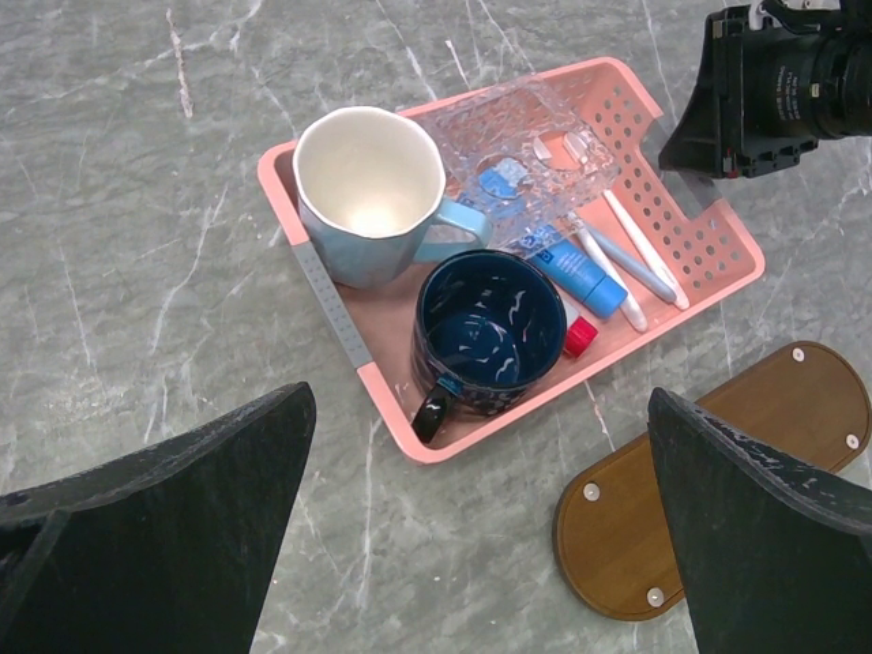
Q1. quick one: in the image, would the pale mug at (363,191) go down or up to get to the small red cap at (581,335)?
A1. down

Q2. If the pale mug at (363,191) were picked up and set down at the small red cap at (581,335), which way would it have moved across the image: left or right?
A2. right

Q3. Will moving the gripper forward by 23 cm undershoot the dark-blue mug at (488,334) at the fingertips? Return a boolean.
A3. false

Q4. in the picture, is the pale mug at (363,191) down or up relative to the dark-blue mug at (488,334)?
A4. up

